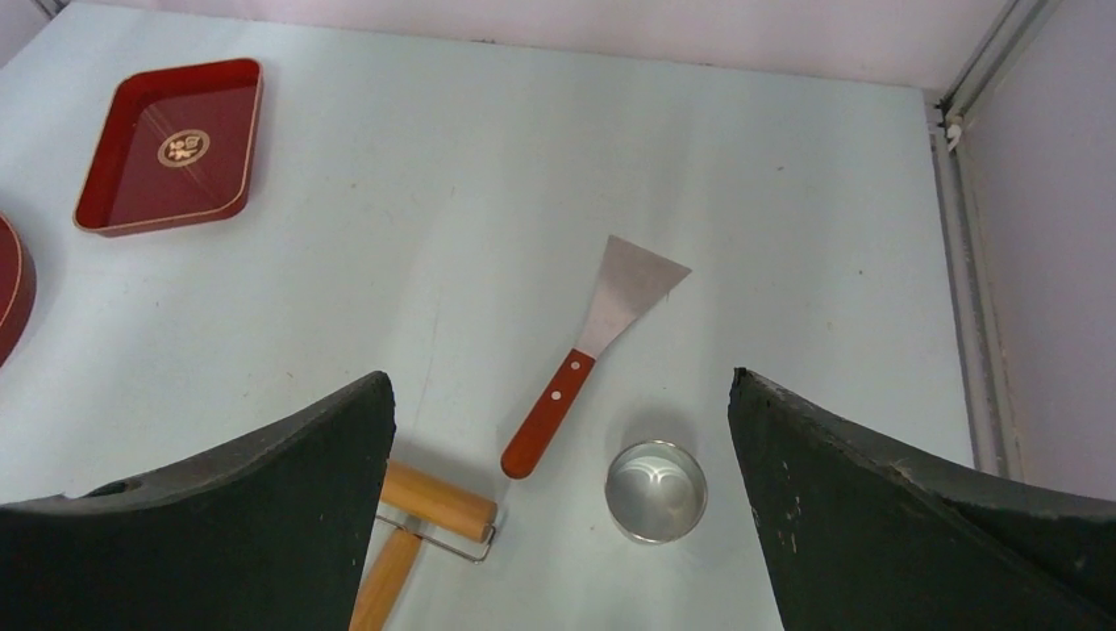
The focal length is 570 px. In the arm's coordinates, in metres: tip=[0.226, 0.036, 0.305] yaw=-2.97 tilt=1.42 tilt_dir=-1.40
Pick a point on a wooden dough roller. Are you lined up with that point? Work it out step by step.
Wooden dough roller: at (444, 505)
Going straight down, the gripper lands at: (579, 552)
Gap right in the image ≈ -0.094 m
Gap up in the image ≈ 0.027 m
Image right, in the arm's axes = (cos(yaw), sin(yaw)) = (cos(-2.97), sin(-2.97)) = (-0.985, -0.171)
Image up, in the arm's axes = (-sin(yaw), cos(yaw)) = (0.171, -0.985)
Move = gap right × image right + gap up × image up = -0.094 × (-0.985, -0.171) + 0.027 × (0.171, -0.985) = (0.097, -0.011) m
Target = tip + move = (0.226, 0.036) + (0.097, -0.011) = (0.323, 0.025) m
Length of the move = √(0.097² + (-0.011)²) = 0.098 m
Lined up (within 0.02 m)? 0.098 ≥ 0.02, so no
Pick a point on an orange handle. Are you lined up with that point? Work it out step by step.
Orange handle: at (528, 443)
Going straight down, the gripper lands at: (579, 552)
Gap right in the image ≈ -0.036 m
Gap up in the image ≈ 0.073 m
Image right, in the arm's axes = (cos(yaw), sin(yaw)) = (cos(-2.97), sin(-2.97)) = (-0.985, -0.171)
Image up, in the arm's axes = (-sin(yaw), cos(yaw)) = (0.171, -0.985)
Move = gap right × image right + gap up × image up = -0.036 × (-0.985, -0.171) + 0.073 × (0.171, -0.985) = (0.048, -0.066) m
Target = tip + move = (0.226, 0.036) + (0.048, -0.066) = (0.274, -0.030) m
Length of the move = √(0.048² + (-0.066)²) = 0.082 m
Lined up (within 0.02 m)? 0.082 ≥ 0.02, so no
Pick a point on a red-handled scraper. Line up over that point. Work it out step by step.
Red-handled scraper: at (637, 276)
Going straight down, the gripper lands at: (579, 552)
Gap right in the image ≈ 0.057 m
Gap up in the image ≈ 0.232 m
Image right, in the arm's axes = (cos(yaw), sin(yaw)) = (cos(-2.97), sin(-2.97)) = (-0.985, -0.171)
Image up, in the arm's axes = (-sin(yaw), cos(yaw)) = (0.171, -0.985)
Move = gap right × image right + gap up × image up = 0.057 × (-0.985, -0.171) + 0.232 × (0.171, -0.985) = (-0.016, -0.238) m
Target = tip + move = (0.226, 0.036) + (-0.016, -0.238) = (0.210, -0.202) m
Length of the move = √((-0.016)² + (-0.238)²) = 0.239 m
Lined up before the move (within 0.02 m)? 0.239 ≥ 0.02, so no
